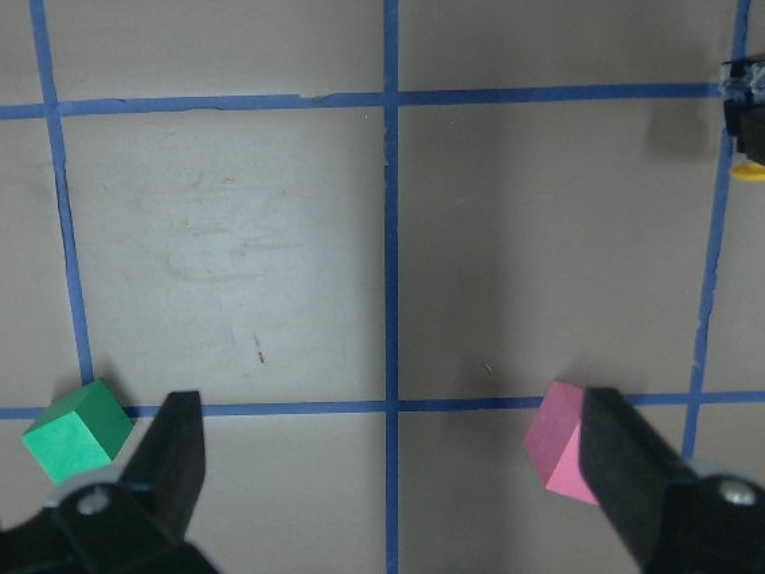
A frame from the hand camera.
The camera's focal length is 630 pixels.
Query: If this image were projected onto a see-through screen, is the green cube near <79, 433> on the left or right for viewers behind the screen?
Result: right
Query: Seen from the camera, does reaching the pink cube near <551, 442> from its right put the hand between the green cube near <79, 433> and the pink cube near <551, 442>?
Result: no
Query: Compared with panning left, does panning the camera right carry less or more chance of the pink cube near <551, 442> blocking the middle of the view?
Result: more
